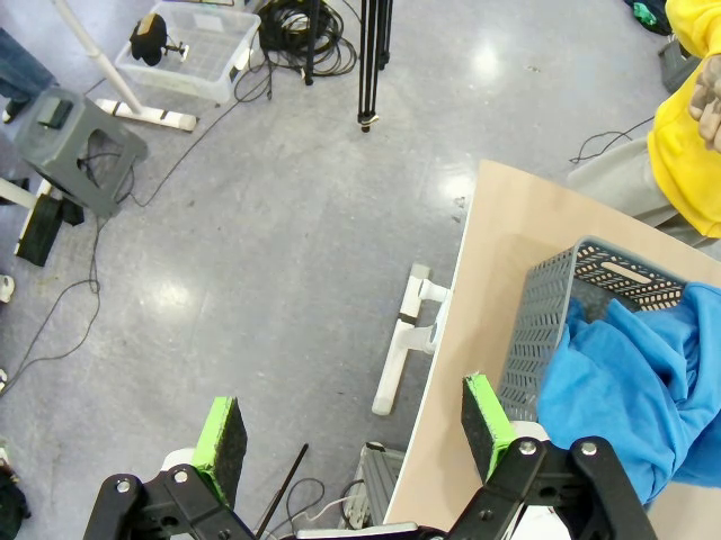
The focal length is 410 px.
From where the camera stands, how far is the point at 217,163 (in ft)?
4.610

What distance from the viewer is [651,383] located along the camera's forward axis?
30.2 centimetres

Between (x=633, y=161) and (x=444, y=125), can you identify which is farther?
(x=444, y=125)

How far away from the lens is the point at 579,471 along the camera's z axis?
3.28 inches

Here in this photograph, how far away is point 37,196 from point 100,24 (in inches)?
40.35

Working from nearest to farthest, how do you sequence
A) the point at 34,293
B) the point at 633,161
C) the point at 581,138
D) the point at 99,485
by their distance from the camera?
the point at 633,161, the point at 99,485, the point at 34,293, the point at 581,138

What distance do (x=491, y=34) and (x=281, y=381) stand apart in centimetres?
169.9

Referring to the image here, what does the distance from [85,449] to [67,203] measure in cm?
96.5

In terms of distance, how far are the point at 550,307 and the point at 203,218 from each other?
4.111 feet

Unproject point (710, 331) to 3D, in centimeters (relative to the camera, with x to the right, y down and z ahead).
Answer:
(37.5, 6.3, 31.6)

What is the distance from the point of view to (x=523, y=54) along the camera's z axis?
1555mm

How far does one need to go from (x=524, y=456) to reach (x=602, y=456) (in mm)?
21

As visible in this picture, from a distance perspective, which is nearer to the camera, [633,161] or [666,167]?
[666,167]

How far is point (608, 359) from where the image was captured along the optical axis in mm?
361

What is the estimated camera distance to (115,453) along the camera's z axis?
1228mm

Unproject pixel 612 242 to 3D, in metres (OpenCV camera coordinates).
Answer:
(0.368, -0.044, 0.515)

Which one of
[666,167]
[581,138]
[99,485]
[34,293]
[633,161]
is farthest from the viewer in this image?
[581,138]

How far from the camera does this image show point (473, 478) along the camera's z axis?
458mm

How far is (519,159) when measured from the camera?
147.2 centimetres

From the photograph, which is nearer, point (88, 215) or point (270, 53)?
point (88, 215)

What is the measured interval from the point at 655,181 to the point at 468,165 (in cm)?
83.0

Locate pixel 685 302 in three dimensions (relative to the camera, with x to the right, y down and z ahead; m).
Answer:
(0.397, 0.036, 0.382)

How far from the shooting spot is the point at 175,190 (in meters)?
1.383
